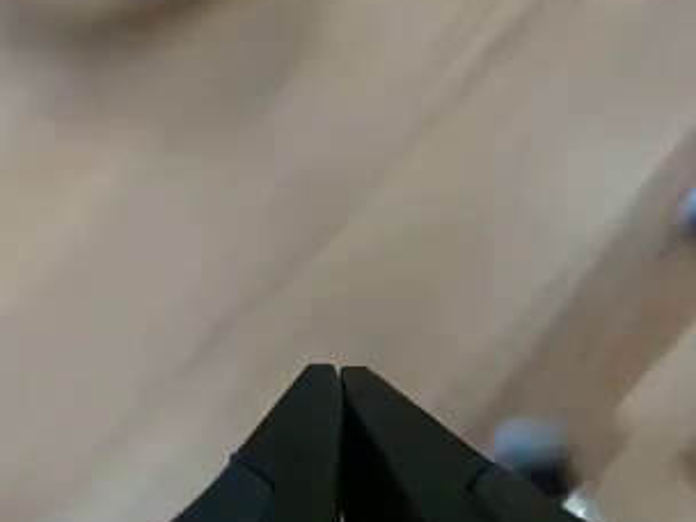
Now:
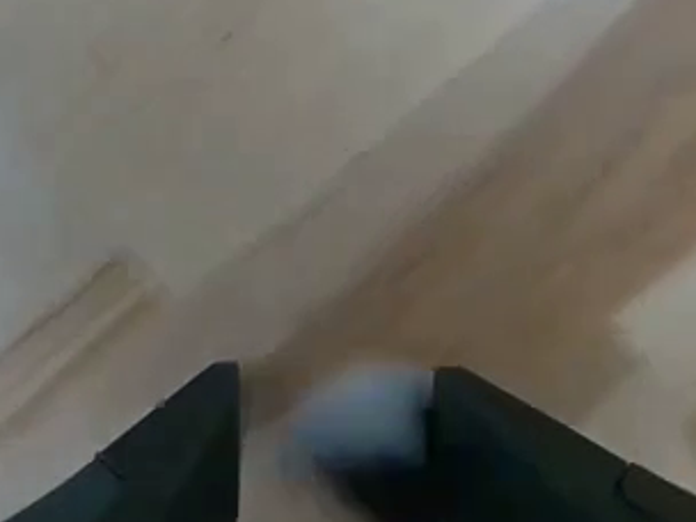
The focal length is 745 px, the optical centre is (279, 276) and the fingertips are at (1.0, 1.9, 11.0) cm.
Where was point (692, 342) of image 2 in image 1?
[662, 417]
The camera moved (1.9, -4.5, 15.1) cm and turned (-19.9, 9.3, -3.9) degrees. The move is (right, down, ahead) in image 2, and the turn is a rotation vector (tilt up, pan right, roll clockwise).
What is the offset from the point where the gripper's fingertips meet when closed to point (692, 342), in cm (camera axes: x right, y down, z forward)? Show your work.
Match in image 1: (662, 417)
Lens distortion: small
Corrected for the turn = (662, 417) rotated by (19.9, -9.3, 3.9) degrees = (515, 175)
Disparity in x = 515 − 692 = -177 px
Pixels from centre = 515 − 279 = 236 px
Depth = (focal length × move right − pixels from centre × move ahead) ÷ disparity = (745 × 1.9 − 236 × 15.1) ÷ (-177) = (1415.5 − 3563.6) ÷ (-177) = -2148.1 ÷ (-177) = 12.1 cm
Right of the camera = (x − centre x) × depth ÷ focal length = (692 − 279) × 12.1 ÷ 745 = 6.7 cm
Down from the camera = (y − centre y) × depth ÷ focal length = (342 − 276) × 12.1 ÷ 745 = 1.1 cm
From the fingertips = (right, down, depth) − fingertips = (6.7, 1.1, 12.1) − (1.0, 1.9, 11.0) = (5.7, -0.8, 1.1) cm
If I closed now, would that point be between the fingertips? no
